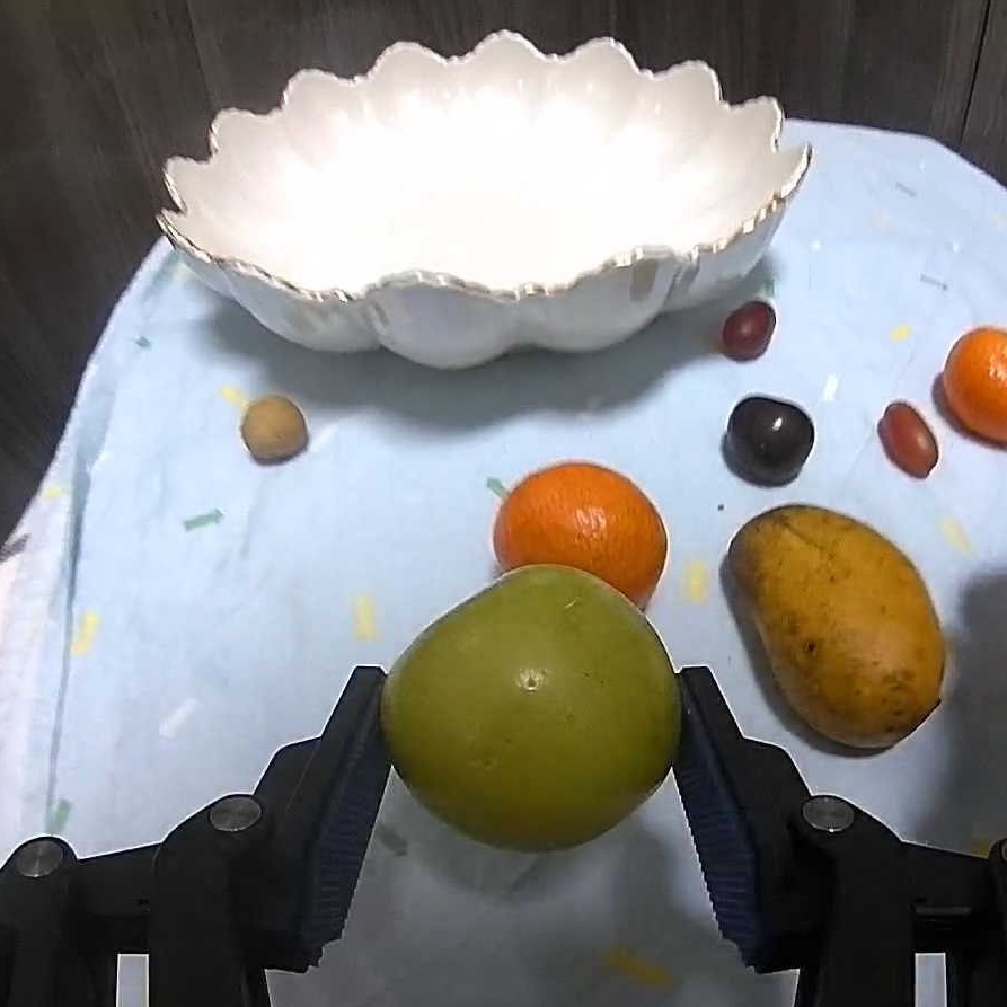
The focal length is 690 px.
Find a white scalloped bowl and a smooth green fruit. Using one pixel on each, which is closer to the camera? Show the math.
White scalloped bowl: at (496, 200), depth ≈ 34.7 cm
Smooth green fruit: at (535, 708), depth ≈ 8.9 cm
Depths: 8.9 < 34.7
Closer to the camera: smooth green fruit
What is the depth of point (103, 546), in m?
0.209
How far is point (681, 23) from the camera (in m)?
0.551
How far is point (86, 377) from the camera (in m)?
0.267
